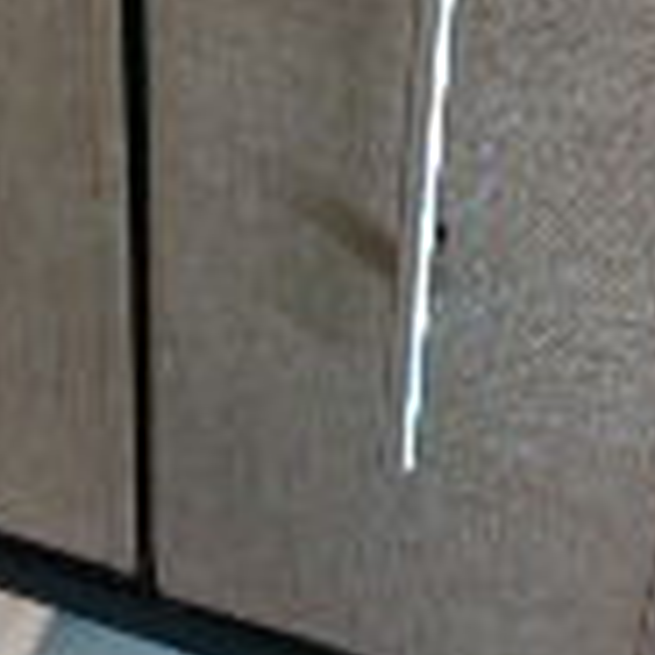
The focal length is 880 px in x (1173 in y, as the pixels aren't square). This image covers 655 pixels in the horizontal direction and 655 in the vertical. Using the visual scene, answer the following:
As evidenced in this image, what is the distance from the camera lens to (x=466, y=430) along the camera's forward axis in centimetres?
31.7

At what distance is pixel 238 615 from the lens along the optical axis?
371mm

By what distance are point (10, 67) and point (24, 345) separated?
0.283 ft

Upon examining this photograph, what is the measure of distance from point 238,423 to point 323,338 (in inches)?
1.89

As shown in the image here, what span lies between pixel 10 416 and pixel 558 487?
22.5 cm

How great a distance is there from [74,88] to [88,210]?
3.5 cm

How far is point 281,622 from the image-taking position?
1.203 ft

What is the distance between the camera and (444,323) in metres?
0.307

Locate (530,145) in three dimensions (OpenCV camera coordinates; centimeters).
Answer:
(6.4, -4.3, 28.3)

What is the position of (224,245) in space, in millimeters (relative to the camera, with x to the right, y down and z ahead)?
(-39, -23, 327)

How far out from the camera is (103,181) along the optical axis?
331mm

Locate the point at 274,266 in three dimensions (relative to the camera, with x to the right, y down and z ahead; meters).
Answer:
(-0.020, -0.017, 0.324)

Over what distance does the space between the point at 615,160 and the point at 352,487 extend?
0.132 m

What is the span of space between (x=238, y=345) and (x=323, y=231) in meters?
0.051

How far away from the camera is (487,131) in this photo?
0.285 meters

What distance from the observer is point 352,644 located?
0.358 m

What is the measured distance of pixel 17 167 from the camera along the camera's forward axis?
0.338m

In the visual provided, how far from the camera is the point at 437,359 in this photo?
312mm
